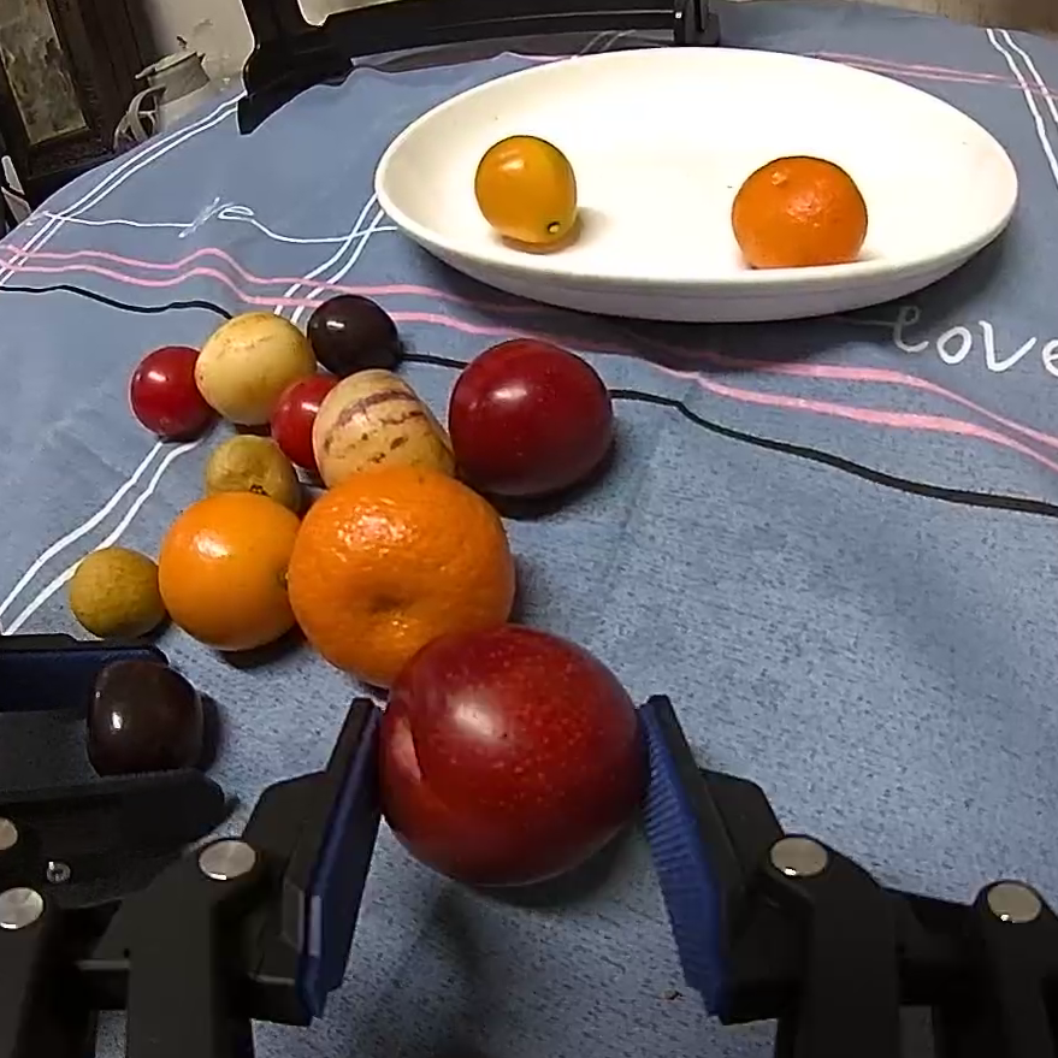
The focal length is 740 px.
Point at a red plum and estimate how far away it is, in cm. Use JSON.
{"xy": [512, 754], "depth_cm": 9.9}
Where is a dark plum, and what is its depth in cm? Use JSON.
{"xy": [145, 715], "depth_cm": 14.1}
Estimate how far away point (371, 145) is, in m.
0.386
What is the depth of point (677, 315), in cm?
19.9
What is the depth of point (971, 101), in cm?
30.0
